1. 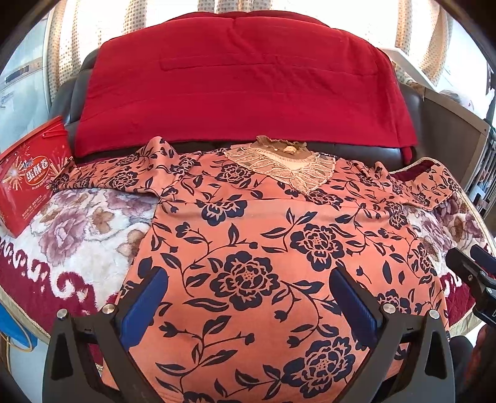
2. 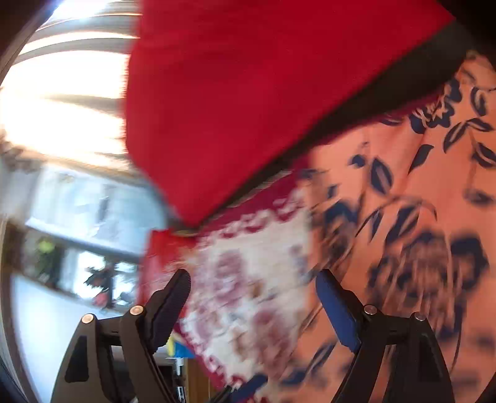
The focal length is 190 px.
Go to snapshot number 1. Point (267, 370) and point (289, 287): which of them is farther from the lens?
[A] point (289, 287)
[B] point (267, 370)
A

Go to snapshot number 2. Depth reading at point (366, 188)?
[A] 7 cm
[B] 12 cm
B

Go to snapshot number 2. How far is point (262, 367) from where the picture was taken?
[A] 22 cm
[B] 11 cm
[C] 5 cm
A

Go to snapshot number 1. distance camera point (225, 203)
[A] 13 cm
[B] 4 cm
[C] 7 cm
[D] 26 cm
D

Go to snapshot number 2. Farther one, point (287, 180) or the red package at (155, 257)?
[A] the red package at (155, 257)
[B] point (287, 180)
A

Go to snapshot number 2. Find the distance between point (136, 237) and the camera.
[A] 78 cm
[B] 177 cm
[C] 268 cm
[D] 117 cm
D

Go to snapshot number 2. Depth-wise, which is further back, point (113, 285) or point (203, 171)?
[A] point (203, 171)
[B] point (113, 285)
B

